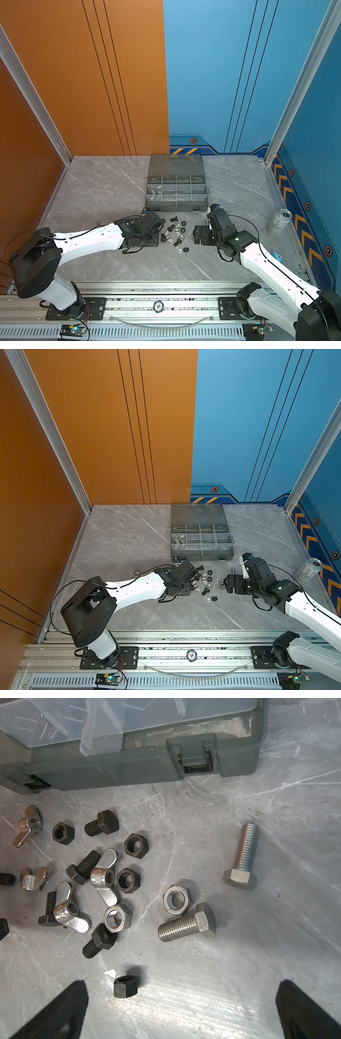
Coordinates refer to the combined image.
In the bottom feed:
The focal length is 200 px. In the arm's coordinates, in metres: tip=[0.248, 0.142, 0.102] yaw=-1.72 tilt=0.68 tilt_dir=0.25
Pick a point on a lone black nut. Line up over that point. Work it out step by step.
Lone black nut: pixel (125, 986)
Going straight down, the gripper lands at: (210, 951)
Error right in the picture ≈ -0.071 m
Error up in the picture ≈ -0.026 m
Picture right, in the arm's axes = (cos(yaw), sin(yaw)) = (cos(-1.72), sin(-1.72)) = (-0.149, -0.989)
Picture up, in the arm's axes = (-sin(yaw), cos(yaw)) = (0.989, -0.149)
Move = error right × picture right + error up × picture up = -0.071 × (-0.149, -0.989) + (-0.026) × (0.989, -0.149) = (-0.015, 0.074) m
New position = tip + move = (0.248, 0.142) + (-0.015, 0.074) = (0.233, 0.216) m
Length of the move = √((-0.015)² + 0.074²) = 0.076 m
Lined up before the move (within 0.02 m)? 0.076 ≥ 0.02, so no
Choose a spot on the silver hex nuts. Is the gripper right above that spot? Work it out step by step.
Silver hex nuts: pixel (177, 899)
Going straight down, the gripper lands at: (210, 951)
Error right in the picture ≈ -0.031 m
Error up in the picture ≈ 0.043 m
Picture right, in the arm's axes = (cos(yaw), sin(yaw)) = (cos(-1.72), sin(-1.72)) = (-0.149, -0.989)
Picture up, in the arm's axes = (-sin(yaw), cos(yaw)) = (0.989, -0.149)
Move = error right × picture right + error up × picture up = -0.031 × (-0.149, -0.989) + 0.043 × (0.989, -0.149) = (0.047, 0.024) m
New position = tip + move = (0.248, 0.142) + (0.047, 0.024) = (0.295, 0.166) m
Length of the move = √(0.047² + 0.024²) = 0.053 m
Lined up (within 0.02 m)? 0.053 ≥ 0.02, so no
